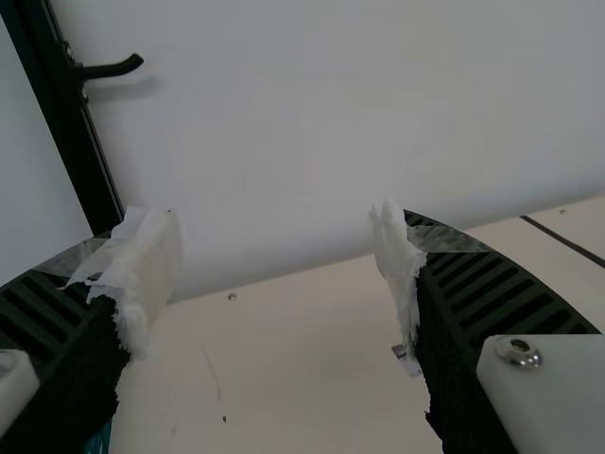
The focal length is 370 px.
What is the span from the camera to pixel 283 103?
55.0 cm

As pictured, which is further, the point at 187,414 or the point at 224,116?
the point at 224,116

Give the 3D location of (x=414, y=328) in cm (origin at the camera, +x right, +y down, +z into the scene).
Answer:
(3.0, 2.9, 9.8)

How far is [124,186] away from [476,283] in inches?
21.79

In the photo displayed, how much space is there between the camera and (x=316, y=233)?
26.76 inches

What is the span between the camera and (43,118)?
1.512ft

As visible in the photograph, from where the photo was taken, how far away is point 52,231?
20.93 inches

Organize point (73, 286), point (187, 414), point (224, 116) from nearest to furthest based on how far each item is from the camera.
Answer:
point (73, 286) → point (187, 414) → point (224, 116)

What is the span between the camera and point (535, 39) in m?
0.603

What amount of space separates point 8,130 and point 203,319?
14.15 inches

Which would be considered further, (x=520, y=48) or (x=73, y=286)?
(x=520, y=48)

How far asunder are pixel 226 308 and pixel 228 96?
0.322 meters

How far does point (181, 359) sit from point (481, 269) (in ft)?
1.632

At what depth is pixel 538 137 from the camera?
0.704m

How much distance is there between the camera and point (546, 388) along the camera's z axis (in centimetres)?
6.1

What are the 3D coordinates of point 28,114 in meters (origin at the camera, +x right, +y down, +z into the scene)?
(-0.342, -0.132, 0.456)

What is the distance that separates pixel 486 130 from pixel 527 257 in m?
0.236

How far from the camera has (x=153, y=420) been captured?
0.436 metres

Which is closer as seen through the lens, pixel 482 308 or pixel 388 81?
pixel 482 308

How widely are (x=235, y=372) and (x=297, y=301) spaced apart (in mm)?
148

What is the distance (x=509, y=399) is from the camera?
61 millimetres

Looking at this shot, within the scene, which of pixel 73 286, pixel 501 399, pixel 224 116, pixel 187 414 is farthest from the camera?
pixel 224 116

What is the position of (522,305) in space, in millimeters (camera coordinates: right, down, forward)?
(48, 19, 80)
